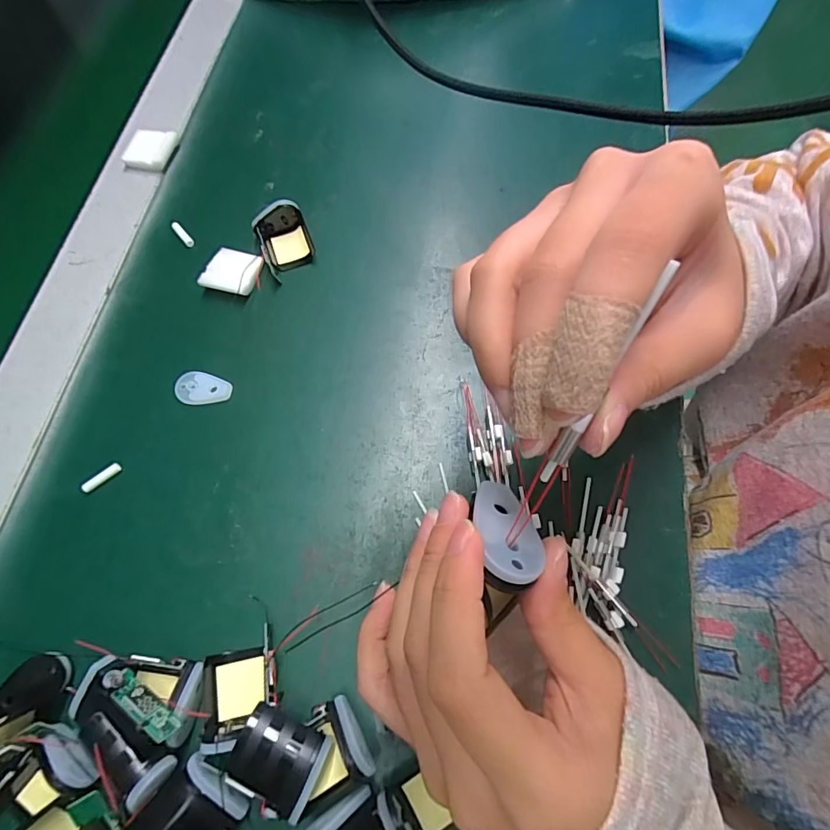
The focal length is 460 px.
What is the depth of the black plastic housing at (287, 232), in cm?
33.4
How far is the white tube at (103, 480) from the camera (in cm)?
28.0
